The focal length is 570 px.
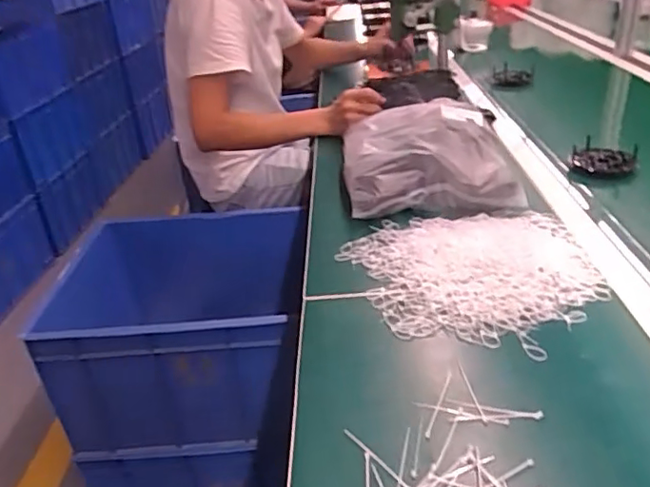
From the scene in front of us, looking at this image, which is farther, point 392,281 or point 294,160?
point 294,160

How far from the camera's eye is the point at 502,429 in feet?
1.539

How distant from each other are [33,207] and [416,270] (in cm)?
188.1

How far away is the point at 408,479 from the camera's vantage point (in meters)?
0.437

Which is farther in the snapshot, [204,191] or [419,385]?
[204,191]

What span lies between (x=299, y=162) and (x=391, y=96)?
10.96 inches

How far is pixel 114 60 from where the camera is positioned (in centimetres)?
256.2

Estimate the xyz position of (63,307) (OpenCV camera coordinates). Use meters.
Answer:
(-0.548, 0.135, 1.227)

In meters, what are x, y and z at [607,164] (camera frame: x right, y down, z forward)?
(0.450, -0.127, 0.895)

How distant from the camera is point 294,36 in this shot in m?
1.563

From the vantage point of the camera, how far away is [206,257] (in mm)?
1296

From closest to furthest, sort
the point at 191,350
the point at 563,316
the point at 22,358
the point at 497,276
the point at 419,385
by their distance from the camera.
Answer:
the point at 419,385 < the point at 563,316 < the point at 497,276 < the point at 191,350 < the point at 22,358

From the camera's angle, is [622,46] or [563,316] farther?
[622,46]

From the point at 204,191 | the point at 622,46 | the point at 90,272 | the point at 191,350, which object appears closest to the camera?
the point at 191,350

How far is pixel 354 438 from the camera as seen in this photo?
18.63 inches

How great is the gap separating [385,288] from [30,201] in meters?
1.848

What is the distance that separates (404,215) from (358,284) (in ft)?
0.608

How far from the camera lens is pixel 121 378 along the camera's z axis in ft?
3.170

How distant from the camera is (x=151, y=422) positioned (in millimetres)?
1028

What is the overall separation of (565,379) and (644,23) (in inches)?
84.67

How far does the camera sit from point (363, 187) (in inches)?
32.20

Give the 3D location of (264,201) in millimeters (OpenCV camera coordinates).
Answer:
(-146, -102, 1387)

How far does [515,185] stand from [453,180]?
0.283 ft
